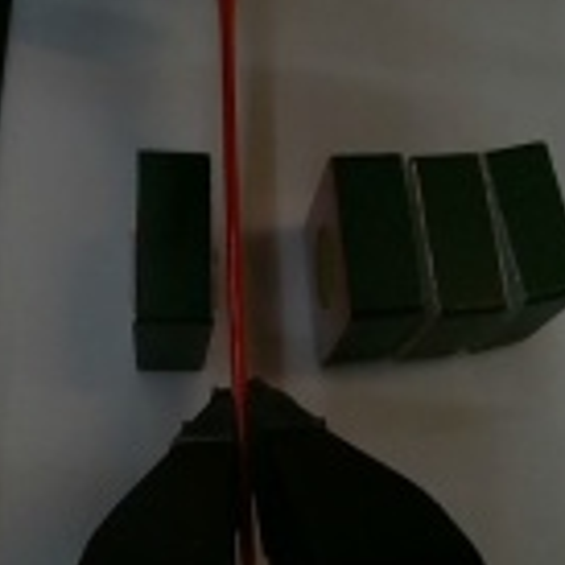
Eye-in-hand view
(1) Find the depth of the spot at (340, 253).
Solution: 15.9 cm
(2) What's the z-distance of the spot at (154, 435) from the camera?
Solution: 17.3 cm
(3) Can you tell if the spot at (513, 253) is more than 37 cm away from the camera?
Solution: nope
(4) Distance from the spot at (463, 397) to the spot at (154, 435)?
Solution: 9.1 cm
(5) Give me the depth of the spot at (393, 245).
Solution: 16.0 cm
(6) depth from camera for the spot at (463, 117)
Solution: 22.3 cm
